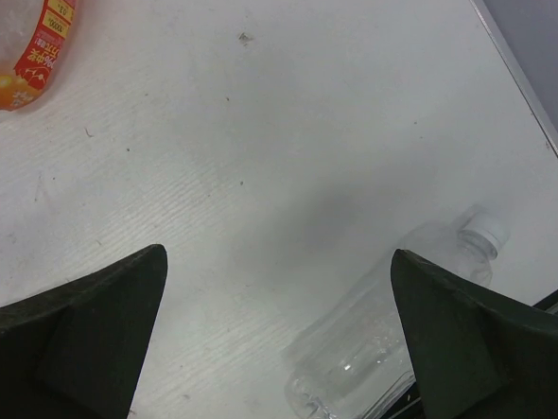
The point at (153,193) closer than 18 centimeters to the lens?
No
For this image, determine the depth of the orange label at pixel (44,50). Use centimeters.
26.0 centimeters from the camera.
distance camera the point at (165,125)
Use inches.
About 11.6 inches.
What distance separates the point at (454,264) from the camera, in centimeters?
Roughly 30.2 centimeters from the viewpoint.
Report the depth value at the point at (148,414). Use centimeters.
It's 29.6 centimeters away.
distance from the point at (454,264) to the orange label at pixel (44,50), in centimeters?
About 34.8 centimeters, straight-line.
